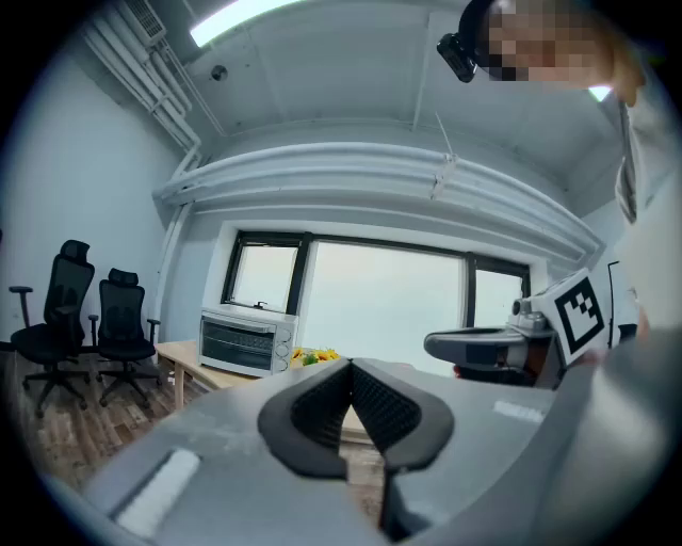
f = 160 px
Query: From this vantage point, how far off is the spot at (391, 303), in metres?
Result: Roughly 1.45 m
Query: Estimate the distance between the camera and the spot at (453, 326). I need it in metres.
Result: Roughly 1.34 m
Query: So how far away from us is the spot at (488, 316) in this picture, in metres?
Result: Roughly 1.27 m
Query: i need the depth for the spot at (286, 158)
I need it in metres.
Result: Roughly 0.91 m
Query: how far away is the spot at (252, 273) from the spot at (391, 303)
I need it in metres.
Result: Roughly 1.56 m
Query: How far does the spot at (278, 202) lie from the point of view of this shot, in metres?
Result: Roughly 1.39 m
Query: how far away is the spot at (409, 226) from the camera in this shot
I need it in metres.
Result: Roughly 1.20 m
